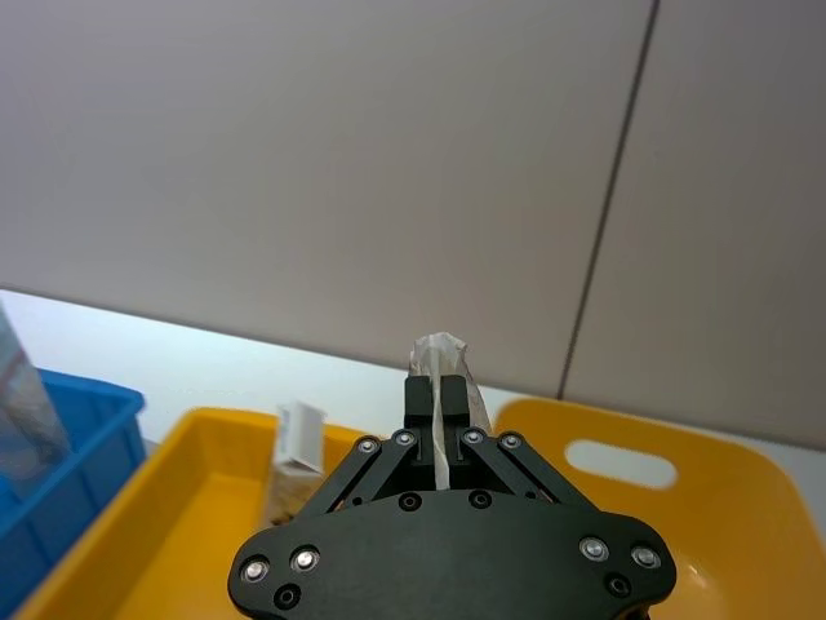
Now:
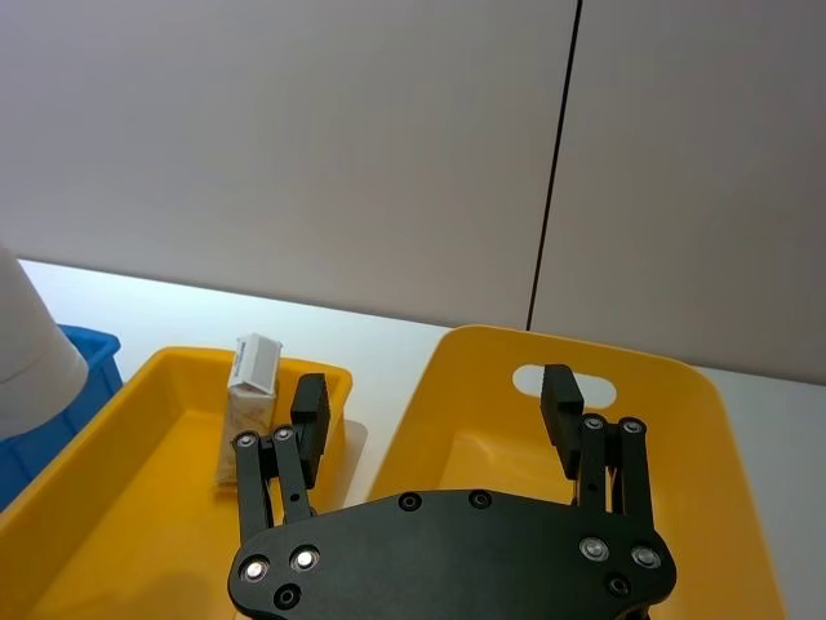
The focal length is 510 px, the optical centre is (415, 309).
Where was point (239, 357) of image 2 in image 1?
[284, 428]
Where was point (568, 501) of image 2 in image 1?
hidden
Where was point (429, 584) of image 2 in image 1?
on the gripper
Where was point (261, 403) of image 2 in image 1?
[308, 481]
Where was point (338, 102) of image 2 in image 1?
[384, 158]
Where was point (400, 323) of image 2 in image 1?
hidden
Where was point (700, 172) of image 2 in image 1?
[755, 244]
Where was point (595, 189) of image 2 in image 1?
[645, 255]
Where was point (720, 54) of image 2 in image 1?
[784, 131]
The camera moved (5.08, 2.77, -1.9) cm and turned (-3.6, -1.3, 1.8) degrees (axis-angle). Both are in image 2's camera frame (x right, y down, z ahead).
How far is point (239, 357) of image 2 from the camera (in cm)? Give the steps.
Same point in image 1: (284, 428)
Lens distortion: small
Corrected for the turn = (284, 428) rotated by (3.6, 1.3, -1.8) degrees = (301, 398)
Shift in x = 301 − 239 = 62 px
Pixels from centre = 301 − 415 = -114 px
Depth = (focal length × move right − pixels from centre × move ahead) / shift = (510 × 5.08 − (-114) × (-1.9)) / 62 = (2590.8 − 216.6) / 62 = 2374.2 / 62 = 38.3 cm
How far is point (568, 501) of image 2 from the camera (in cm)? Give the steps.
Same point in image 1: hidden, so can't triangulate
Depth by eye ≈ 41.0 cm
